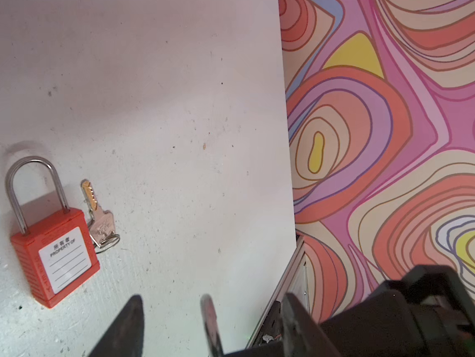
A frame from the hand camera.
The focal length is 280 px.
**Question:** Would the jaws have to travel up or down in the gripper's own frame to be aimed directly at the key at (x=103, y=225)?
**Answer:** down

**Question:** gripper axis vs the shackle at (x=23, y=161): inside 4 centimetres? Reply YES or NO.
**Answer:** NO

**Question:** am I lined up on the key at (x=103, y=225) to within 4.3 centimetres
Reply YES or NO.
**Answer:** NO

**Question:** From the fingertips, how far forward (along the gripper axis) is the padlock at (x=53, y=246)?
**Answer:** 7.1 centimetres

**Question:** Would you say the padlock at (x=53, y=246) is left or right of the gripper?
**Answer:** left

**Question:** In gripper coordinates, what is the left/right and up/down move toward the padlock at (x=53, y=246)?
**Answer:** left 9.8 centimetres, then down 3.9 centimetres

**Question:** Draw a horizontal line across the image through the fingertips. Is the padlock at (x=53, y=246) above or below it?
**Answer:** above

